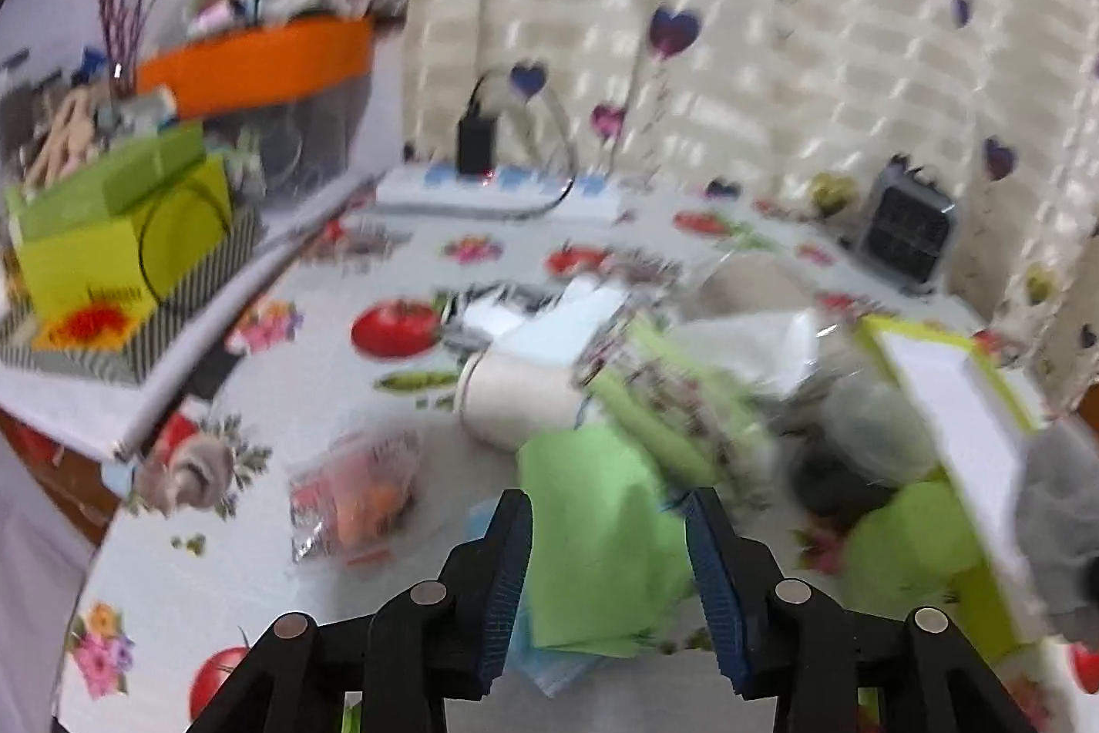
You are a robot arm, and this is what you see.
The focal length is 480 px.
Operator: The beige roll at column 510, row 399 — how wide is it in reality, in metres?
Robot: 0.043m
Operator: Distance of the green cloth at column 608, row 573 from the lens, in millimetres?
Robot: 151mm
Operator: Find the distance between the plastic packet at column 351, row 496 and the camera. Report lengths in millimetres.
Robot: 180mm
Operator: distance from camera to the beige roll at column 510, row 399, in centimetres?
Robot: 21.4cm
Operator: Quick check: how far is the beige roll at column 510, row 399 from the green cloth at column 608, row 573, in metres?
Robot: 0.095m
